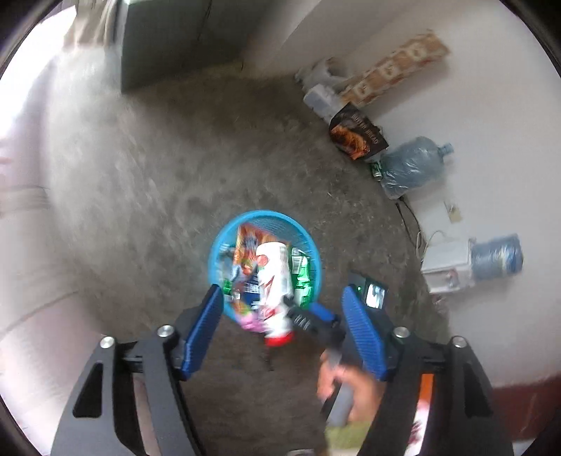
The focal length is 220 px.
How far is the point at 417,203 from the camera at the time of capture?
1262 millimetres

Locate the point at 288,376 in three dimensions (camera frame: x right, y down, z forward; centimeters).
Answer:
(2.6, 47.5, 62.5)

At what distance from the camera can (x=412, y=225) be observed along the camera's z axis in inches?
50.33

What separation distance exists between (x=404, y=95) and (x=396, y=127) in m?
0.227

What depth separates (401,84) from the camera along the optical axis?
34.17 inches

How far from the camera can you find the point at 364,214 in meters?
0.990

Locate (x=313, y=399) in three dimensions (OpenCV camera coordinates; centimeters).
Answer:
(12.6, 62.1, 64.8)

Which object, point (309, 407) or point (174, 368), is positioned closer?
point (174, 368)

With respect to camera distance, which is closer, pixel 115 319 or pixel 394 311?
pixel 115 319

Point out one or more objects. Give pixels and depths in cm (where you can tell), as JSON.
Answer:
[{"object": "dark snack bag", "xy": [358, 132], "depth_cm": 88.1}, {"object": "white box", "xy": [449, 267], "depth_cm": 106.2}, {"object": "red cap", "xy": [279, 340]}, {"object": "crushed water jug", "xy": [410, 167]}, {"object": "blue roll", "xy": [498, 258]}, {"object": "round blue mesh basket", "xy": [309, 242]}]

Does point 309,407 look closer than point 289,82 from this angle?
Yes

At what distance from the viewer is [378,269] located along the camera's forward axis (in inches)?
37.98

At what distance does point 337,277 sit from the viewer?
32.13 inches

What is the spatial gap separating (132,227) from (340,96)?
1.129m

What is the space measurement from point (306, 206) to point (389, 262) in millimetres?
585

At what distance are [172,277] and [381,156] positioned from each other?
120.9 cm

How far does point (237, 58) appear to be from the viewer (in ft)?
2.453

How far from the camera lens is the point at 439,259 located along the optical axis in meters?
1.164
